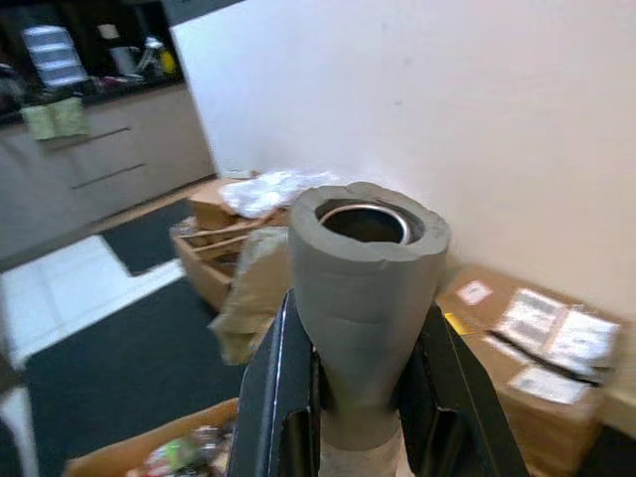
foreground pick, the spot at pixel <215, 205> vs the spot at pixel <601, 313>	the spot at pixel <601, 313>
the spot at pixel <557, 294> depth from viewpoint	908 millimetres
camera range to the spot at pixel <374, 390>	75 millimetres
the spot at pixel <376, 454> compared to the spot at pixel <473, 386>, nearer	the spot at pixel <473, 386>
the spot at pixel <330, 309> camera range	65 millimetres
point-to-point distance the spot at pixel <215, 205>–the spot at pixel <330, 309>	1282 millimetres
